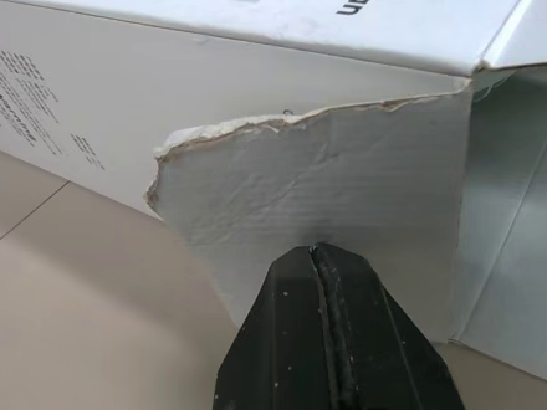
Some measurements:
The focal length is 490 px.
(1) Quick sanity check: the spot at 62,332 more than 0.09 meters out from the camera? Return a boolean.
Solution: true
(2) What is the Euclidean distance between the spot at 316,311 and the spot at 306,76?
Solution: ~0.043 meters
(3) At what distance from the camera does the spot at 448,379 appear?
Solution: ~0.062 meters
